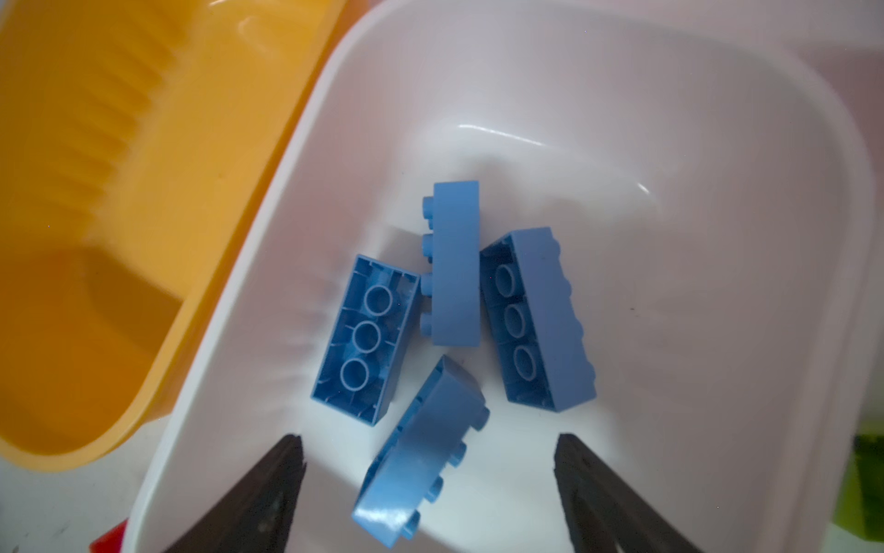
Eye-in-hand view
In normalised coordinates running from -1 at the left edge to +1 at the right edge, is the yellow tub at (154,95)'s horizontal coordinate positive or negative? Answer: negative
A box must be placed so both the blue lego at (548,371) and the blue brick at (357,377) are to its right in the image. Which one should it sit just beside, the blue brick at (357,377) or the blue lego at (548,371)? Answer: the blue brick
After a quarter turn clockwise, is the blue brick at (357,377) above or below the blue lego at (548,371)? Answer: above
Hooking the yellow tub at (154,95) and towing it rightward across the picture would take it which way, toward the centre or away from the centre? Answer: toward the centre
